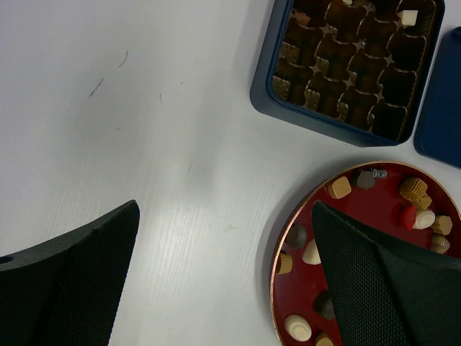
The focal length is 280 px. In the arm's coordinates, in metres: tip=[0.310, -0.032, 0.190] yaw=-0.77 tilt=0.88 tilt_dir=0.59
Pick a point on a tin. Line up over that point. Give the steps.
Tin: at (317, 122)
Where the gripper would land: (188, 188)
Error right in the image ≈ 0.135 m
Error up in the image ≈ 0.071 m
Image right, in the arm's axes = (cos(yaw), sin(yaw)) = (cos(-0.77), sin(-0.77)) = (0.718, -0.696)
Image up, in the arm's axes = (-sin(yaw), cos(yaw)) = (0.696, 0.718)
Move = error right · image right + error up · image up = 0.135 · (0.718, -0.696) + 0.071 · (0.696, 0.718) = (0.146, -0.043) m
New position = tip + move = (0.310, -0.032) + (0.146, -0.043) = (0.456, -0.075) m
Distance to move = √(0.146² + (-0.043)²) = 0.152 m
Lined up before the move (within 0.02 m)? 0.152 ≥ 0.02, so no
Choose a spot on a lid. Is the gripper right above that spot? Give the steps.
Lid: at (443, 108)
Where the gripper would land: (188, 188)
Error right in the image ≈ 0.362 m
Error up in the image ≈ 0.107 m
Image right, in the arm's axes = (cos(yaw), sin(yaw)) = (cos(-0.77), sin(-0.77)) = (0.718, -0.696)
Image up, in the arm's axes = (-sin(yaw), cos(yaw)) = (0.696, 0.718)
Move = error right · image right + error up · image up = 0.362 · (0.718, -0.696) + 0.107 · (0.696, 0.718) = (0.334, -0.175) m
New position = tip + move = (0.310, -0.032) + (0.334, -0.175) = (0.644, -0.207) m
Distance to move = √(0.334² + (-0.175)²) = 0.377 m
Lined up (within 0.02 m)? 0.377 ≥ 0.02, so no
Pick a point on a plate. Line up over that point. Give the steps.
Plate: at (389, 194)
Where the gripper would land: (188, 188)
Error right in the image ≈ 0.272 m
Error up in the image ≈ -0.015 m
Image right, in the arm's axes = (cos(yaw), sin(yaw)) = (cos(-0.77), sin(-0.77)) = (0.718, -0.696)
Image up, in the arm's axes = (-sin(yaw), cos(yaw)) = (0.696, 0.718)
Move = error right · image right + error up · image up = 0.272 · (0.718, -0.696) + (-0.015) · (0.696, 0.718) = (0.185, -0.200) m
New position = tip + move = (0.310, -0.032) + (0.185, -0.200) = (0.495, -0.232) m
Distance to move = √(0.185² + (-0.200)²) = 0.272 m
Lined up before the move (within 0.02 m)? 0.272 ≥ 0.02, so no
